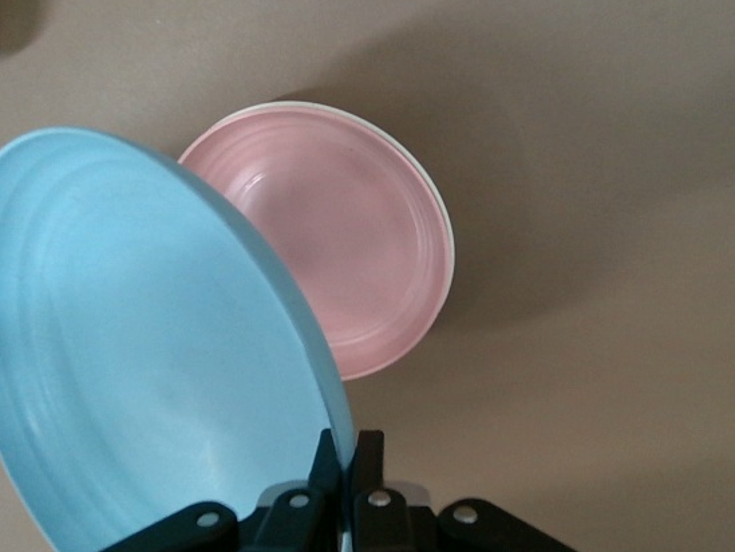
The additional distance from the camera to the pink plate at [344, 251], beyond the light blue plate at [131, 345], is 14.4 cm.
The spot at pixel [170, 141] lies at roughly 36.2 cm from the camera.
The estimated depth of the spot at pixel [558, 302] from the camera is 36.0 cm.
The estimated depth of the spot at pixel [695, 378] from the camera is 36.8 cm.
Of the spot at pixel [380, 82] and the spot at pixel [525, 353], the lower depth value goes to the spot at pixel [380, 82].
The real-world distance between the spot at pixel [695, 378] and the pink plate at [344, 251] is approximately 27.2 cm.
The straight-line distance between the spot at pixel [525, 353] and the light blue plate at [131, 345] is 27.8 cm.
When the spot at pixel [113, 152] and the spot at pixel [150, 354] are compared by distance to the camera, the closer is the spot at pixel [113, 152].
